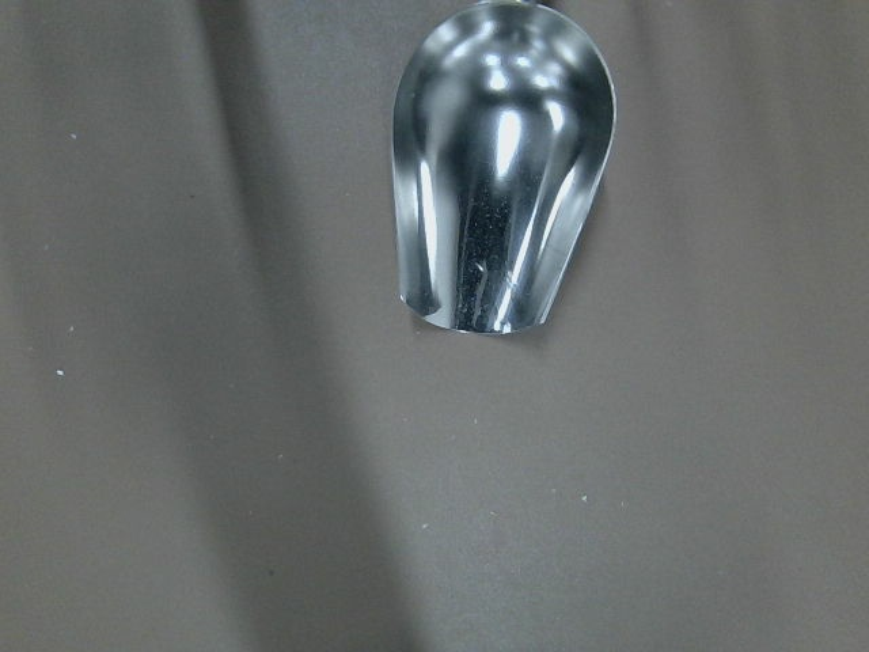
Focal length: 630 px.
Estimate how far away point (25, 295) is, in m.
0.314
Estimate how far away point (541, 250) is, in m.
0.289
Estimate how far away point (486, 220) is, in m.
0.288
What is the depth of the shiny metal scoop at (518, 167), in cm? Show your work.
Real span ~ 9.3 cm
Opposite edges: (394, 167), (603, 167)
Span in the image = 603 - 394 = 209 px
Depth = focal length * real span / span in the image = 630 * 9.3 / 209 = 28.0 cm
